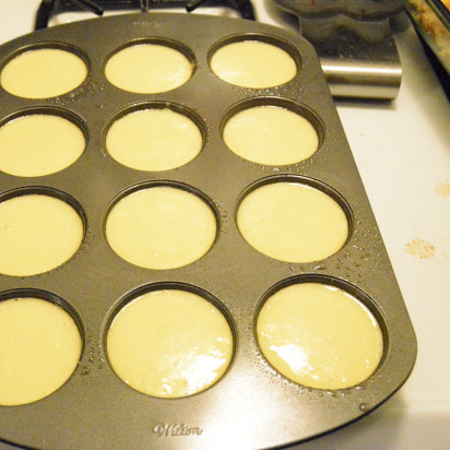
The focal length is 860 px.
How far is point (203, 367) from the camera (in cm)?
45.8
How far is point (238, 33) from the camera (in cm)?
61.1
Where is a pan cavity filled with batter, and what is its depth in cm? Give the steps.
Location: (169, 343)
Opposite edges: (107, 343), (233, 344)
Apparent span = sqrt((233 - 107)**2 + (344 - 343)**2) = 126 px
Actual span ~ 6.8 cm
Depth = focal length * actual span / apparent span = 860 * 6.8 / 126 = 46.4 cm
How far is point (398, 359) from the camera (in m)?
0.437
